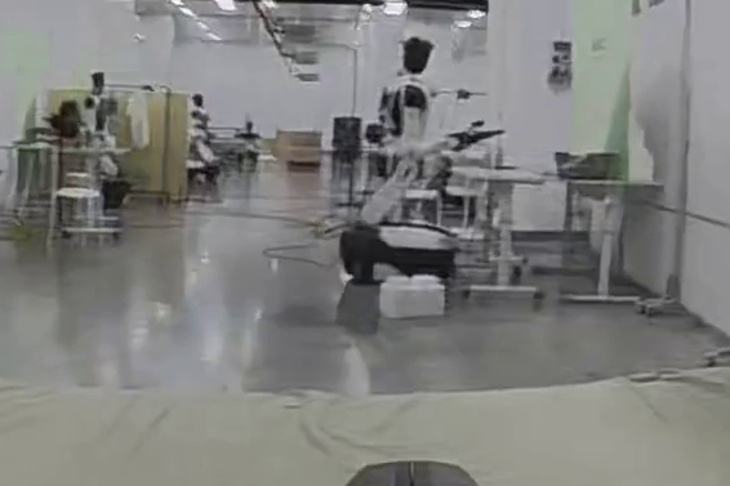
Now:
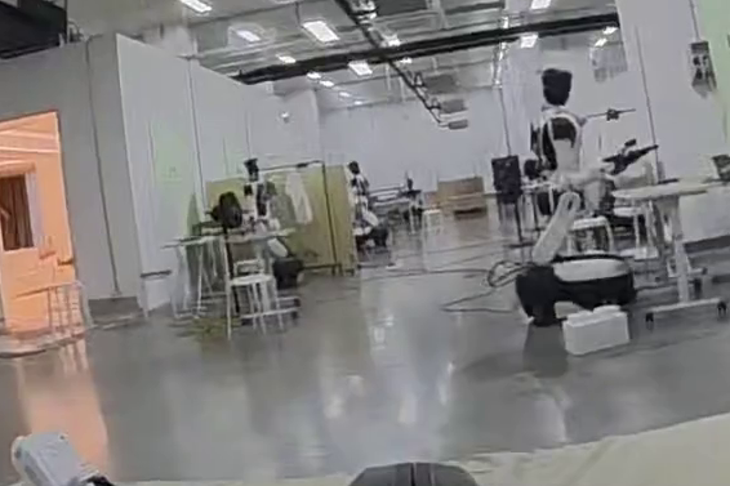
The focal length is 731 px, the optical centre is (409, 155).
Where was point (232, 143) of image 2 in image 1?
[83, 53]
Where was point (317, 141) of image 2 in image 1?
[166, 66]
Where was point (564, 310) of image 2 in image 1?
[383, 272]
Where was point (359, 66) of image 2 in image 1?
[222, 0]
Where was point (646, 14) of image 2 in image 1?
[517, 6]
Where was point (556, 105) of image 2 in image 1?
[412, 73]
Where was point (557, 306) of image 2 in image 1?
[377, 268]
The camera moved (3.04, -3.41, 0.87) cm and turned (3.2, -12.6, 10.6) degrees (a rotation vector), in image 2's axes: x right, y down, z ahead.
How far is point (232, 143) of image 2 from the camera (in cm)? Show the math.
Same point in image 1: (83, 53)
Lens distortion: too large to triangulate
Depth ≈ 794.5 cm
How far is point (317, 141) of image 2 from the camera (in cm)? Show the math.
Same point in image 1: (166, 66)
Lens distortion: too large to triangulate
Depth ≈ 802.9 cm
